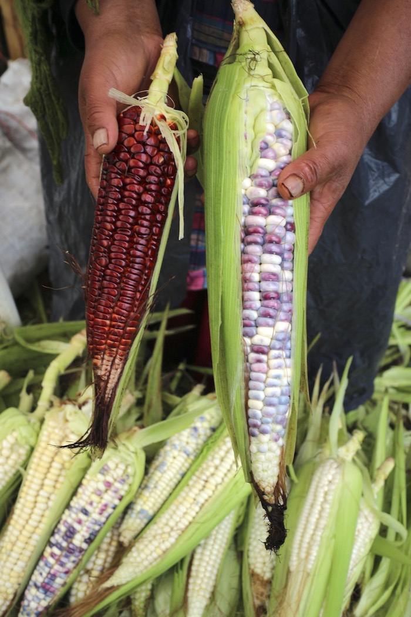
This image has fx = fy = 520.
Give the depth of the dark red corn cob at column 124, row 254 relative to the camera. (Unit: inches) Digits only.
13.2
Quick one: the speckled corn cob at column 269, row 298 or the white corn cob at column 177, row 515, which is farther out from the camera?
white corn cob
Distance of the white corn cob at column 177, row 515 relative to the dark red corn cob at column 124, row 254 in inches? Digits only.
9.1
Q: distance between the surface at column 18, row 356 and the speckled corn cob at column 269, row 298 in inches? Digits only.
12.6
